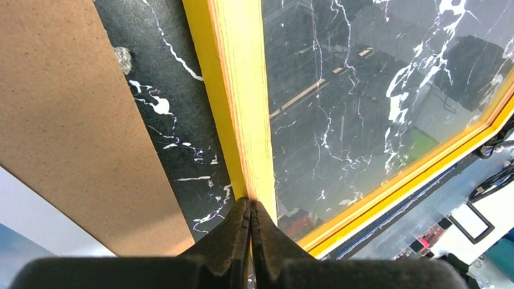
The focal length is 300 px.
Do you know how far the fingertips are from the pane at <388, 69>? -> Approx. 0.11 m
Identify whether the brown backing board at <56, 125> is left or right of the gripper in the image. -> Left
